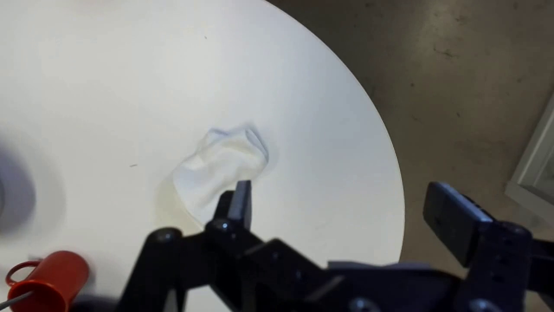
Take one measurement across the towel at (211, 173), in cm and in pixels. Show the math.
Real size ~ 16.1 cm
Opposite edges: (182, 201), (255, 132)
Size in pixels = sqrt((255 - 182)**2 + (201 - 132)**2) = 100 px
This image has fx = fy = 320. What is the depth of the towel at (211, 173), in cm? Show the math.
Distance = focal length * real size / size in pixels = 320 * 16.1 / 100 = 51.5 cm
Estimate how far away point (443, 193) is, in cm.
14.6
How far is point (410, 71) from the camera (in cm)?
142.2
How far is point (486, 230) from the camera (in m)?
0.120
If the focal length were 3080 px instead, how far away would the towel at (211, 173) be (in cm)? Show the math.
Distance = focal length * real size / size in pixels = 3080 * 16.1 / 100 = 495.9 cm
